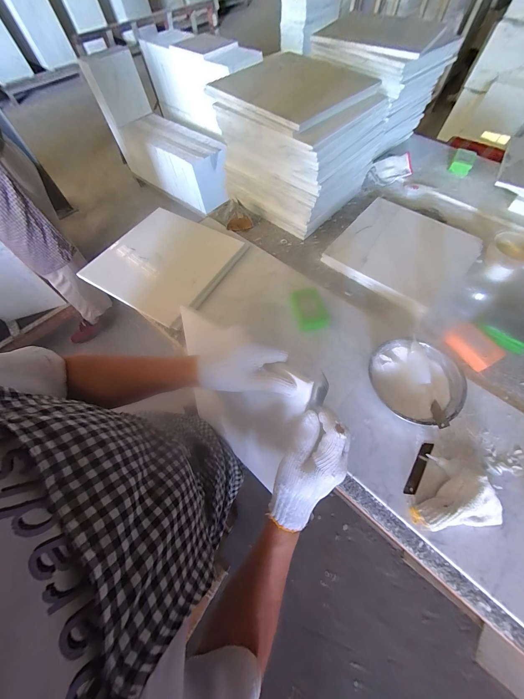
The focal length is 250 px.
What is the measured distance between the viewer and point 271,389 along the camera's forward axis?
31.3cm

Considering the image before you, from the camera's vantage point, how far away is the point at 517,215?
723 millimetres

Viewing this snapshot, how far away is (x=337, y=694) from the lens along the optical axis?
85.1 cm

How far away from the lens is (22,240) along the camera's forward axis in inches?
40.23

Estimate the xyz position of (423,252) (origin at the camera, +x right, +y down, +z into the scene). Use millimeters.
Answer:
(411, -247, 635)

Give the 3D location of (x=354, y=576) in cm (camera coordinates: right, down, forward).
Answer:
(36.0, 88.8, 97.3)

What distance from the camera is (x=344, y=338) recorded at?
540 millimetres

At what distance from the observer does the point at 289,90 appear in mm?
567

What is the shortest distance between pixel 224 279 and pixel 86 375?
1.267 ft

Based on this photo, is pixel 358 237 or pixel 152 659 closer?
pixel 152 659

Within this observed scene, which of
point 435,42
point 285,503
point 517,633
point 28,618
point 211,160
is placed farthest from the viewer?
point 211,160

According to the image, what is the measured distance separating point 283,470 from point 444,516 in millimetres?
273

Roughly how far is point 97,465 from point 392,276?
0.677 m

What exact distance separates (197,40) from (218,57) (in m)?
0.218

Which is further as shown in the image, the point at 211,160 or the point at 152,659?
the point at 211,160

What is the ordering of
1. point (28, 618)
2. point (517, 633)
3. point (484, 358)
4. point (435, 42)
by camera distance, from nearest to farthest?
point (28, 618) → point (517, 633) → point (484, 358) → point (435, 42)

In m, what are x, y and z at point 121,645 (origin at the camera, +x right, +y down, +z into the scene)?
(-0.090, 0.189, 0.159)

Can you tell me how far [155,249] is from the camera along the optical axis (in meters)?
0.671

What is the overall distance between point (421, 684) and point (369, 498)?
103.2cm

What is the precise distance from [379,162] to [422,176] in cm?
15.1

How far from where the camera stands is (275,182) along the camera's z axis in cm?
65.9

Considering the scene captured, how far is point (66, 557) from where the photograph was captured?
167mm

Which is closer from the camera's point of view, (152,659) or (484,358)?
(152,659)
